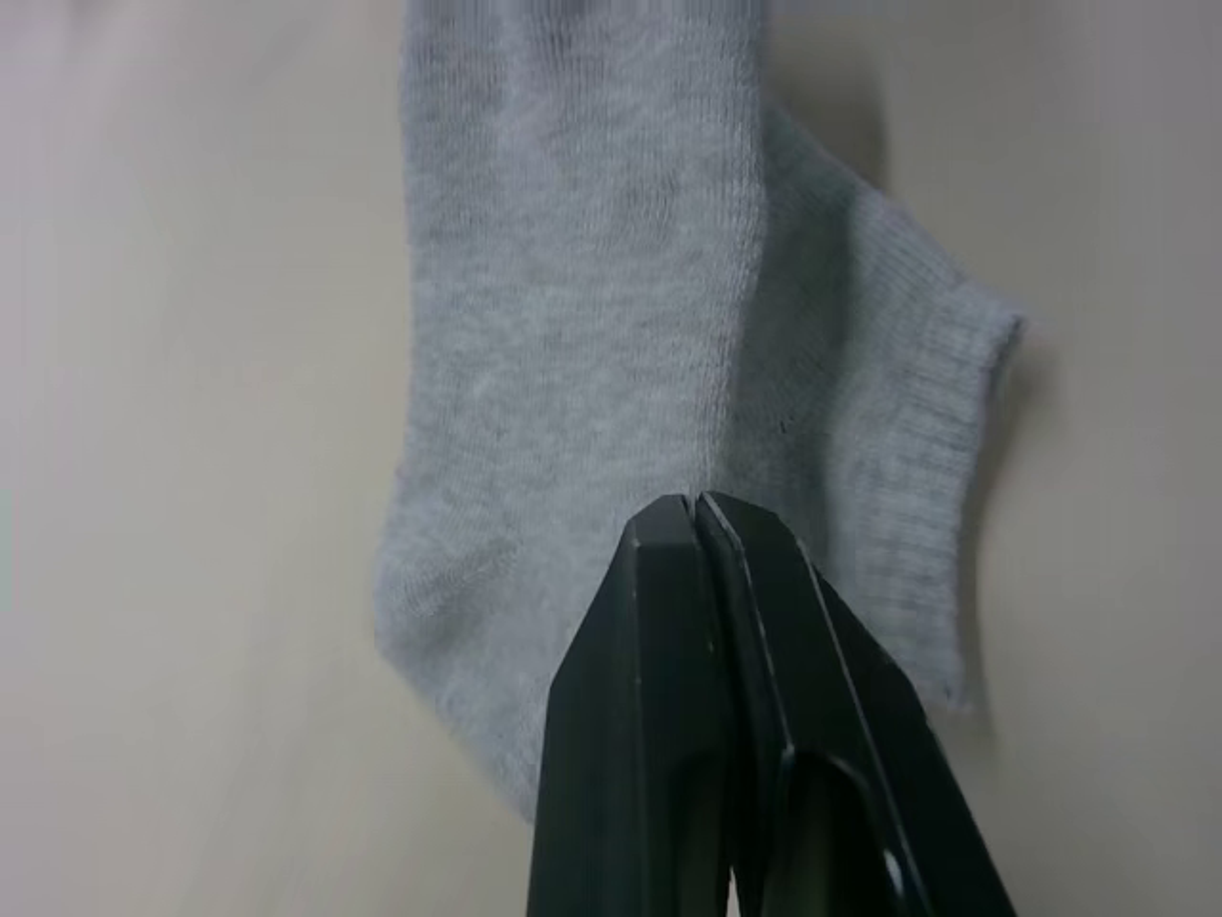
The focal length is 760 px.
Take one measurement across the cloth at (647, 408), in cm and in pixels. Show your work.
Physical span ≈ 10.5 cm
Edges: (411, 397), (985, 426)
Span in pixels = √((985 - 411)² + (426 - 397)²) = 575 px
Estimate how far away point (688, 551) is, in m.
0.074
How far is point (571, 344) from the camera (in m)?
0.131
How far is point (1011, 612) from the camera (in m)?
0.113
